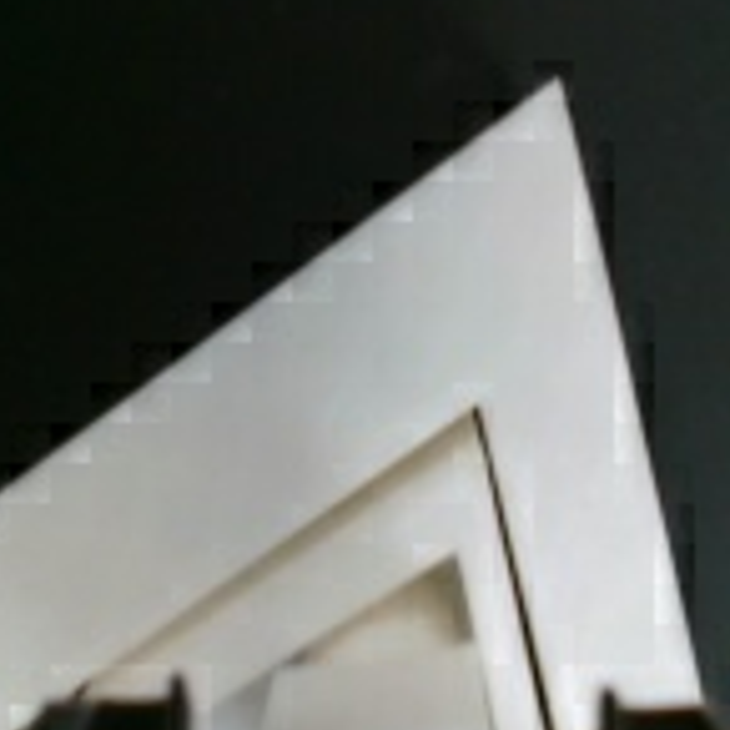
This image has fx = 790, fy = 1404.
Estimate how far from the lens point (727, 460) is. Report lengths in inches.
5.5

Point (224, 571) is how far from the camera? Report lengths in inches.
4.6

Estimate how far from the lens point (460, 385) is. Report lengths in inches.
4.5

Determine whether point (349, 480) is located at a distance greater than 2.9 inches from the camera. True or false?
True.

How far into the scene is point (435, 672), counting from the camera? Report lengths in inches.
4.3

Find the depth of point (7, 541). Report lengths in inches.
4.7

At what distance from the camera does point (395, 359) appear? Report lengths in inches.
4.5

